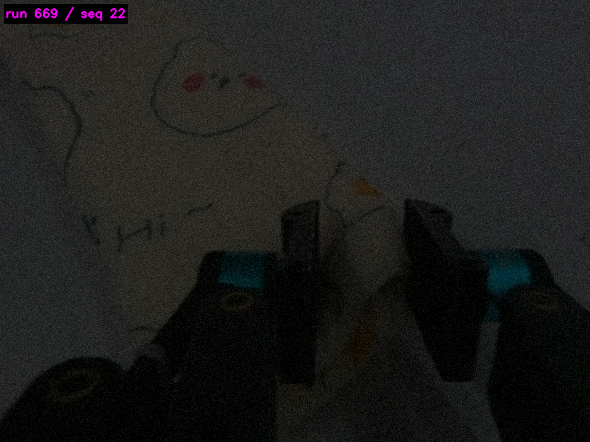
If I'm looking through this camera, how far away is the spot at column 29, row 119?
0.197 meters from the camera.
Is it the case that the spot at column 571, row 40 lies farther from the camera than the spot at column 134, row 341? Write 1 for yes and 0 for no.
1
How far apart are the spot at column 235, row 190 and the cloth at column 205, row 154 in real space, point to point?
The distance is about 0.020 meters.
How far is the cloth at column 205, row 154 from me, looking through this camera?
0.128 meters.
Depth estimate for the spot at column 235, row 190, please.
The spot at column 235, row 190 sits about 0.117 meters away.
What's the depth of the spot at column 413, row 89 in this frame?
Around 0.138 meters.
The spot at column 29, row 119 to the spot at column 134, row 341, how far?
It's about 0.150 meters.
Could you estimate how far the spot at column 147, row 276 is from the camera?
The spot at column 147, row 276 sits about 0.109 meters away.
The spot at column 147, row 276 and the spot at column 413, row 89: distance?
Just about 0.103 meters.
